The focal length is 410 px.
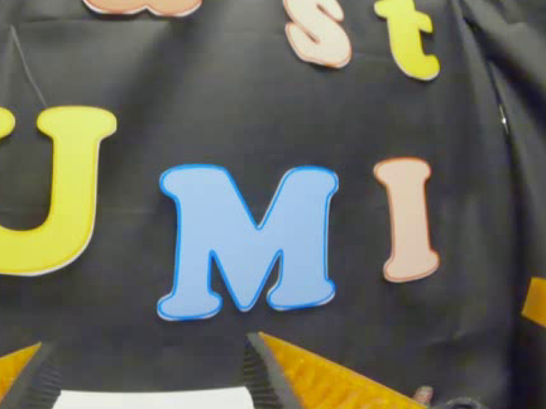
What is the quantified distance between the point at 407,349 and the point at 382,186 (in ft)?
1.419

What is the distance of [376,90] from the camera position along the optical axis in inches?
36.43

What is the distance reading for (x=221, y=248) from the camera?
718mm

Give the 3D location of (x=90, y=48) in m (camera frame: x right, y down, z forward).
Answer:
(-0.330, -0.336, 0.648)

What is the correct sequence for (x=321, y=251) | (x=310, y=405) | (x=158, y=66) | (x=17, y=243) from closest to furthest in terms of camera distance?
(x=310, y=405) → (x=17, y=243) → (x=158, y=66) → (x=321, y=251)

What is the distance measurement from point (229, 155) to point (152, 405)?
1.652 ft

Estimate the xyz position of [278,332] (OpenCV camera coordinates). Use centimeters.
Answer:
(2.5, 28.0, 75.3)

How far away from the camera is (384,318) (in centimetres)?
85.6

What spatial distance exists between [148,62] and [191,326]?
1.847ft

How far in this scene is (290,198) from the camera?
0.790 m

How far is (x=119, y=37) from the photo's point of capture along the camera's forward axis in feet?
2.213

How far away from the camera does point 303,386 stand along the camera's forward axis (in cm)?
11.1

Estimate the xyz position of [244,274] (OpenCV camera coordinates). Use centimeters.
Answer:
(-4.7, 14.5, 73.2)

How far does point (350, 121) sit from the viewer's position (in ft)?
2.884

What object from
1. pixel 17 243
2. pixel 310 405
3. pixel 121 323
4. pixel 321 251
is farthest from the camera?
pixel 321 251

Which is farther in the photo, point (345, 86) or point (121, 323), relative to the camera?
point (345, 86)

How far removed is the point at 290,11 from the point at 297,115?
297 mm

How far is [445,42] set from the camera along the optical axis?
3.514 feet

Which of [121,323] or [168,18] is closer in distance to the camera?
[121,323]

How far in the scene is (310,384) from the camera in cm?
11.2

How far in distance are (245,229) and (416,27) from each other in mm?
832

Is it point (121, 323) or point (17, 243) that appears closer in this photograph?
point (17, 243)

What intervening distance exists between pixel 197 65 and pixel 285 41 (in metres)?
0.226
